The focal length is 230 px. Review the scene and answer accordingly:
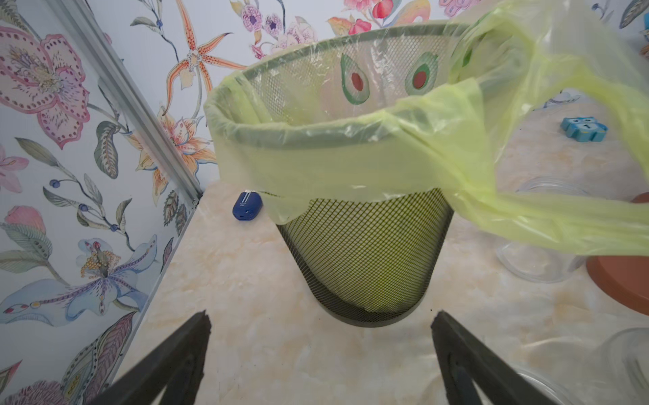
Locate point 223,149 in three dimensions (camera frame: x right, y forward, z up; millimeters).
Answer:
(-60, 139, 28)

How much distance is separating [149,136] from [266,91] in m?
0.41

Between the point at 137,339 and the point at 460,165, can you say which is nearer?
the point at 460,165

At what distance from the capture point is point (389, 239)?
7.06 inches

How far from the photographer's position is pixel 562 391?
218 mm

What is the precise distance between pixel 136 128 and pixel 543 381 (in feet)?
2.45

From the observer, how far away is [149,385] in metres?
0.06

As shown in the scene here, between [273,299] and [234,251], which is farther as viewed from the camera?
[234,251]

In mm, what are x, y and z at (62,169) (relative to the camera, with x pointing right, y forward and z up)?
(-402, 352, 40)

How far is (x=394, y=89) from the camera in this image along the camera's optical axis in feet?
0.90

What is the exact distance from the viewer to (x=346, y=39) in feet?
0.90

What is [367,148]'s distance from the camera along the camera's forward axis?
0.10 metres

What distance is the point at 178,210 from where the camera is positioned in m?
0.58

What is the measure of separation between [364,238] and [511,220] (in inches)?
3.53

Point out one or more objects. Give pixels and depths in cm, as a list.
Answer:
- bin (365, 252): 18.9 cm

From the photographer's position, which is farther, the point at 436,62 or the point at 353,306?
the point at 353,306

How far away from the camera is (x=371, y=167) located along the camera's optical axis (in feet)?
0.35

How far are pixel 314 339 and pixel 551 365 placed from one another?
9.92 inches
